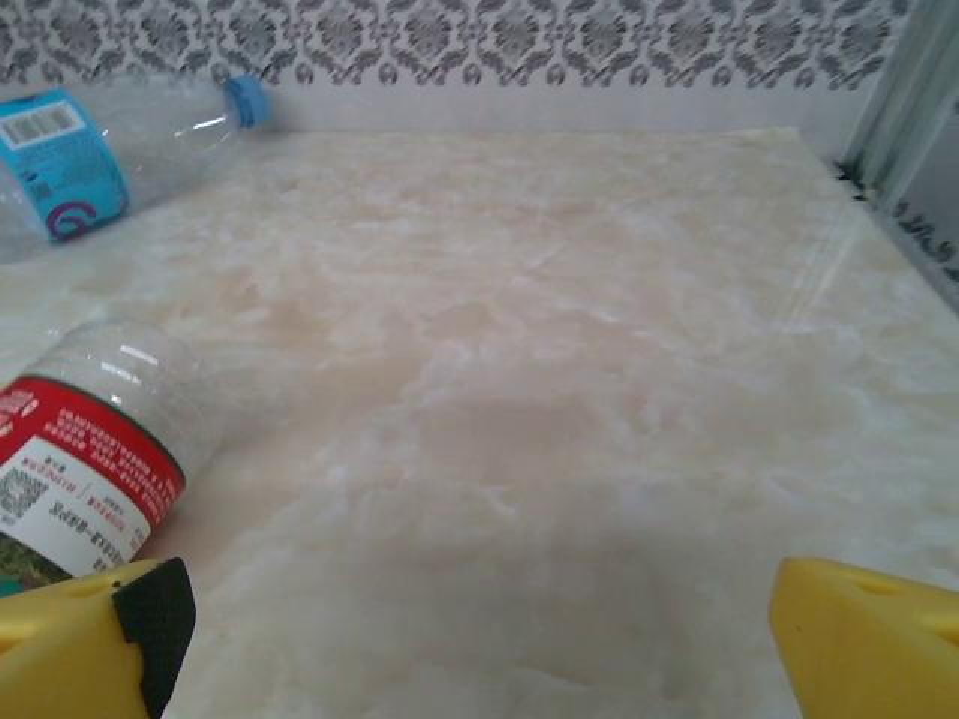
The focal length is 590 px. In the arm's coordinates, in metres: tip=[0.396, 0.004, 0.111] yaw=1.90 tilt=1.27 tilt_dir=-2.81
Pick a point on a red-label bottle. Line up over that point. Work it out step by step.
Red-label bottle: at (90, 450)
Spot straight below the gripper: below the image
Error right in the image ≈ -0.113 m
Error up in the image ≈ 0.063 m
Image right, in the arm's axes = (cos(yaw), sin(yaw)) = (cos(1.90), sin(1.90)) = (-0.323, 0.946)
Image up, in the arm's axes = (-sin(yaw), cos(yaw)) = (-0.946, -0.323)
Move = error right × image right + error up × image up = -0.113 × (-0.323, 0.946) + 0.063 × (-0.946, -0.323) = (-0.023, -0.127) m
Target = tip + move = (0.396, 0.004) + (-0.023, -0.127) = (0.373, -0.123) m
Length of the move = √((-0.023)² + (-0.127)²) = 0.129 m
Already lined up (within 0.02 m)? 0.129 ≥ 0.02, so no
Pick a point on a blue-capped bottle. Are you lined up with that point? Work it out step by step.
Blue-capped bottle: at (105, 150)
Spot straight below the gripper: below the image
Error right in the image ≈ -0.204 m
Error up in the image ≈ 0.272 m
Image right, in the arm's axes = (cos(yaw), sin(yaw)) = (cos(1.90), sin(1.90)) = (-0.323, 0.946)
Image up, in the arm's axes = (-sin(yaw), cos(yaw)) = (-0.946, -0.323)
Move = error right × image right + error up × image up = -0.204 × (-0.323, 0.946) + 0.272 × (-0.946, -0.323) = (-0.191, -0.281) m
Target = tip + move = (0.396, 0.004) + (-0.191, -0.281) = (0.205, -0.277) m
Length of the move = √((-0.191)² + (-0.281)²) = 0.340 m
Lined up (within 0.02 m)? 0.340 ≥ 0.02, so no
